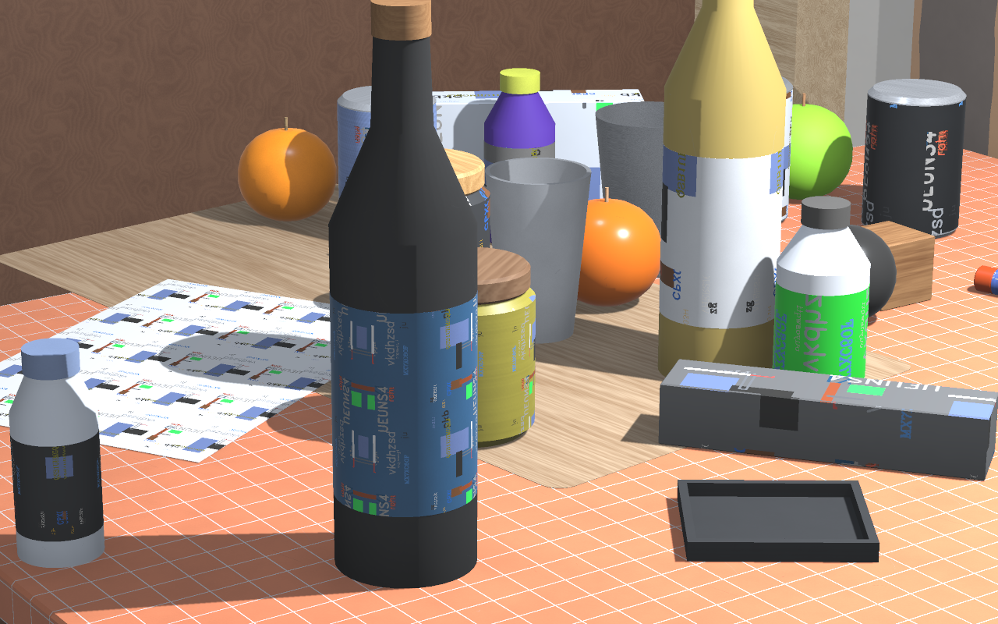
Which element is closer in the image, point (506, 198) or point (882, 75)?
point (506, 198)

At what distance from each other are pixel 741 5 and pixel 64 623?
57.5cm

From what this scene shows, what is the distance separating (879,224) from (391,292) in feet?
2.04

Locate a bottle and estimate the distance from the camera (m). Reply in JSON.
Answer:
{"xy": [404, 332], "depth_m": 1.271}

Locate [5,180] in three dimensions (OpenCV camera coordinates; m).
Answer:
(-0.412, -0.110, 2.114)

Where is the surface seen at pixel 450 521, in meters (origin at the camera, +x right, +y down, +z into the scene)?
(-0.025, 0.108, 1.312)

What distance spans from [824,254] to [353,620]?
42.5 centimetres

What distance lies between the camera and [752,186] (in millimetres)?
1568

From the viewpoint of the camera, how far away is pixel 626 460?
1487 millimetres

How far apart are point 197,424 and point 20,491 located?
0.22 meters

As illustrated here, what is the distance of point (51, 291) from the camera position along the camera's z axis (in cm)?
216.6

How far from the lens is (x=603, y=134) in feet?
5.92

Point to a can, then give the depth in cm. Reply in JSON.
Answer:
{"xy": [914, 154], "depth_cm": 189.8}

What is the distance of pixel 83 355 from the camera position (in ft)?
5.45

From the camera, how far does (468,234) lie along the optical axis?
50.26 inches

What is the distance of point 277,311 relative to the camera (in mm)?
1751

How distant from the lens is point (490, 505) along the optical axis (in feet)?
4.66

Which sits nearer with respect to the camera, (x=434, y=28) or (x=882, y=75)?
(x=434, y=28)

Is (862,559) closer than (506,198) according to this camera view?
Yes
